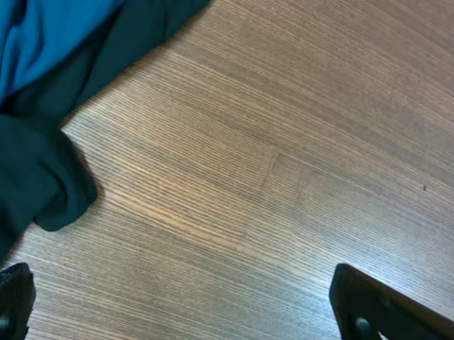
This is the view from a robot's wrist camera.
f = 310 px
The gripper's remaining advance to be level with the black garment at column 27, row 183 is 9.6 centimetres.
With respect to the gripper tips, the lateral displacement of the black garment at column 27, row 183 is 9.7 centimetres to the left.
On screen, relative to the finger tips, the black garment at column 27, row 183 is higher.
